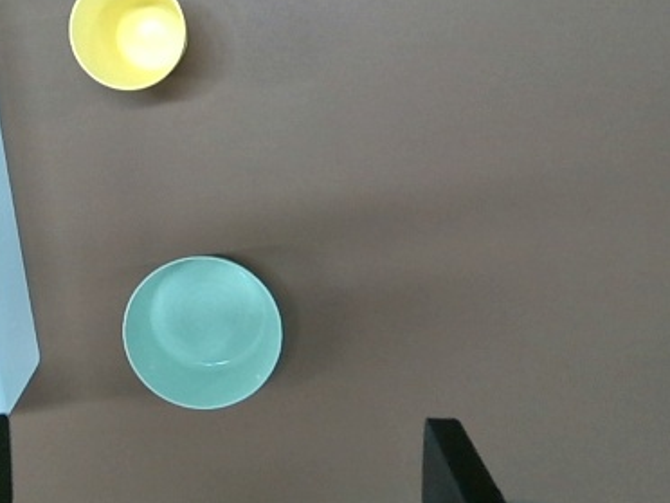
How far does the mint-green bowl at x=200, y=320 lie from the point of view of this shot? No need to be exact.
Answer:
Approx. 57 cm.
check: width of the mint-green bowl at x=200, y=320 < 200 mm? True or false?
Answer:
True.
